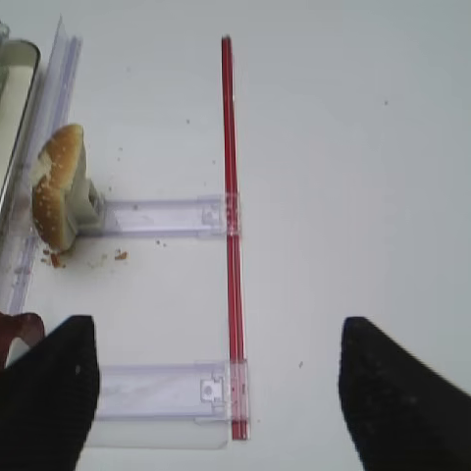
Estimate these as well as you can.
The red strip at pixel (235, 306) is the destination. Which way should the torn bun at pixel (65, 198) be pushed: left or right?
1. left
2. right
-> 2
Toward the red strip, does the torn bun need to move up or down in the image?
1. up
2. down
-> 2
